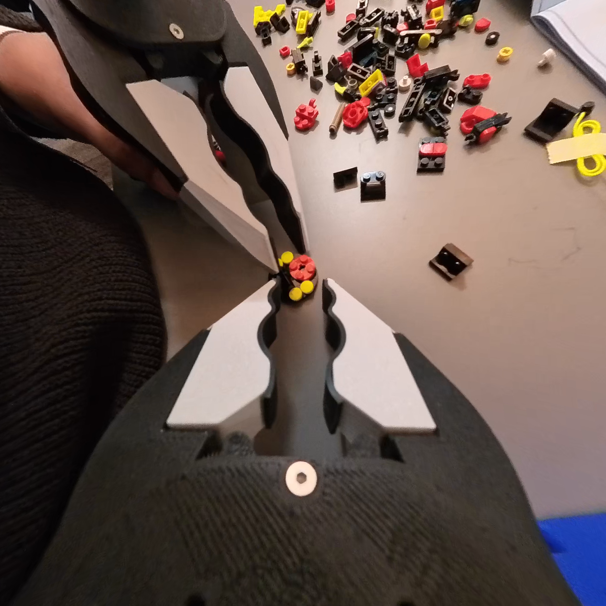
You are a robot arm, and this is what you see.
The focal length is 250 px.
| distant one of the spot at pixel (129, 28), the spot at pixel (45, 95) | The spot at pixel (45, 95). |
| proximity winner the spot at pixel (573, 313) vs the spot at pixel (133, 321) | The spot at pixel (573, 313). |
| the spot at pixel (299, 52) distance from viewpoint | 0.207 m. |
